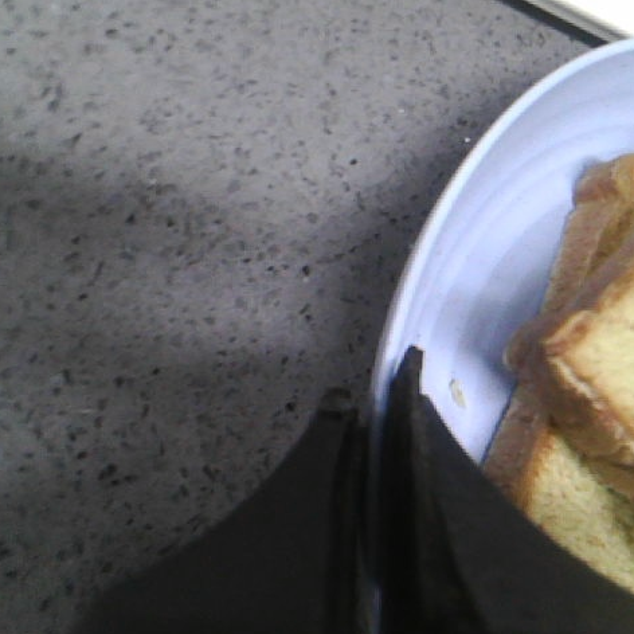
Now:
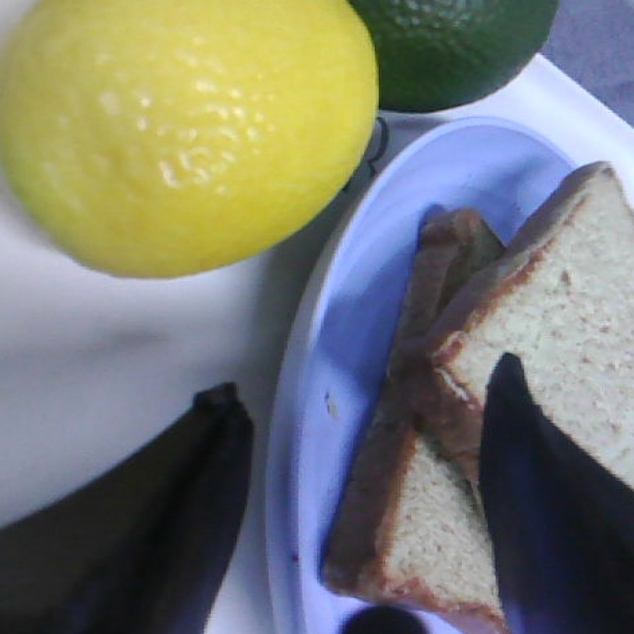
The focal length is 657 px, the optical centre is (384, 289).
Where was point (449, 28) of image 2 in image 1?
out of view
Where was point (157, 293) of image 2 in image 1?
out of view
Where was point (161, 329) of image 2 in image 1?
out of view
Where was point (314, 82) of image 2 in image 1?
out of view
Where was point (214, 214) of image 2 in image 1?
out of view
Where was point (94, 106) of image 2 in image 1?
out of view
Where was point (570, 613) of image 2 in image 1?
on the gripper
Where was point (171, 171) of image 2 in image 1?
out of view
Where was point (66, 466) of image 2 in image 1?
out of view
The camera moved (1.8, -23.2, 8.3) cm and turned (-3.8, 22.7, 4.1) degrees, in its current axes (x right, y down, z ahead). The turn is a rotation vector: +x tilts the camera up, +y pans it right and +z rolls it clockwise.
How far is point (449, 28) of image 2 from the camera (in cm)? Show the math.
Match in image 1: out of view, so can't triangulate
Depth ≈ 17.0 cm
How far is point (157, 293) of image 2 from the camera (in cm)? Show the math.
Match in image 1: out of view, so can't triangulate
Depth ≈ 15.4 cm
